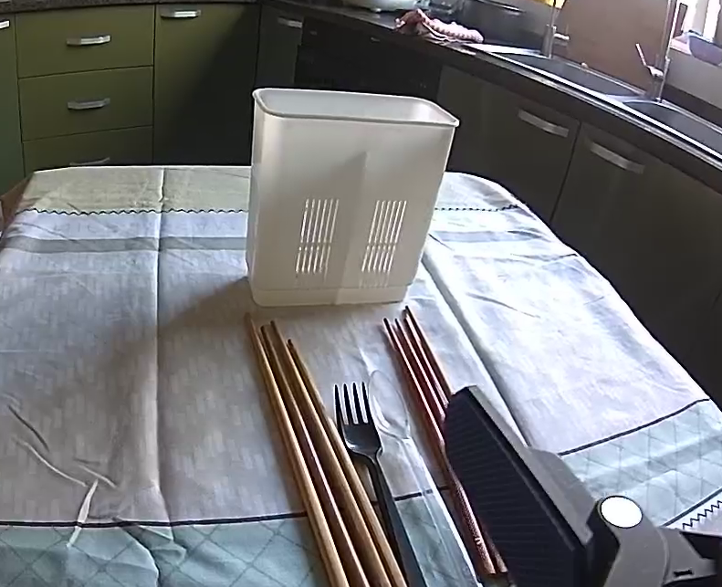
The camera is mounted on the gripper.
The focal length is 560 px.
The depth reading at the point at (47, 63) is 4.7ft.
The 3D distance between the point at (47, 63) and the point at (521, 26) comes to 5.0ft.
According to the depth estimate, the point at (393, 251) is 1.4ft from the camera.
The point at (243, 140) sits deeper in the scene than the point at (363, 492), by 5.8ft.
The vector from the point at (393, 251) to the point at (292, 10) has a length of 5.0ft.
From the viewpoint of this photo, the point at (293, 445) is 1.1ft away.
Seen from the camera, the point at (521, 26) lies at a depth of 5.2ft.
